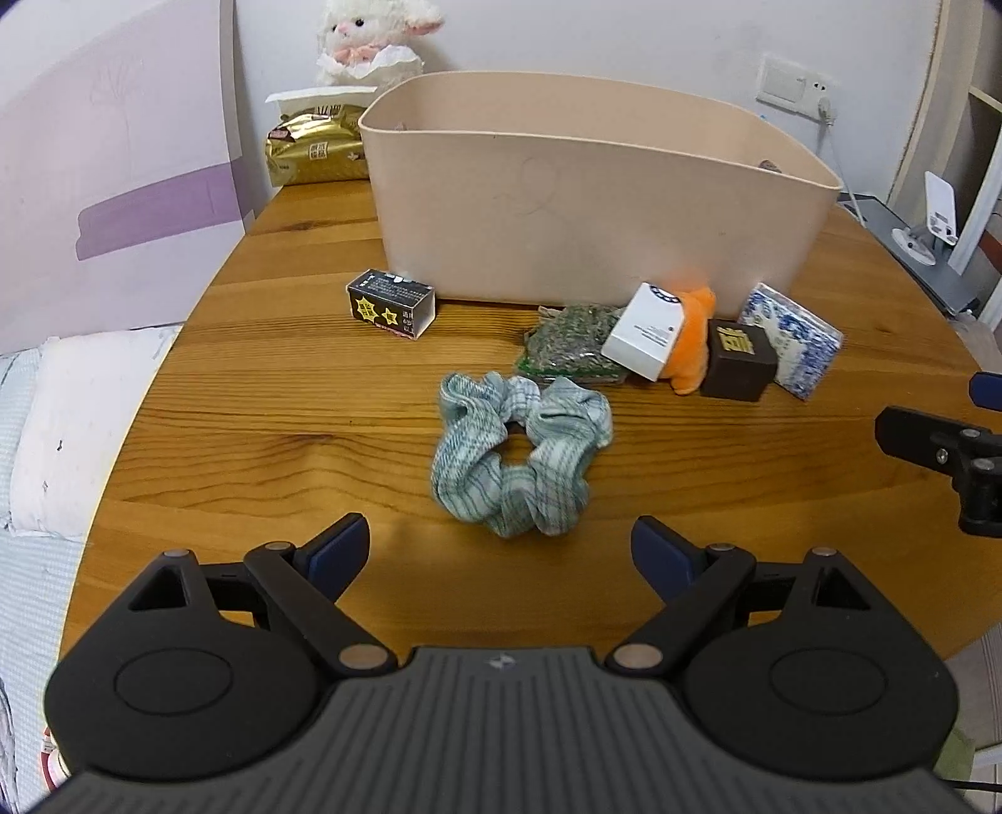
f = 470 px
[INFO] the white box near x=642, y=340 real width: 1 in
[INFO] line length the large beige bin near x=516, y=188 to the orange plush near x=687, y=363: 5 in
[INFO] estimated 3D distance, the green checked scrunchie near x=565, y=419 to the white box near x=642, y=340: 3 in
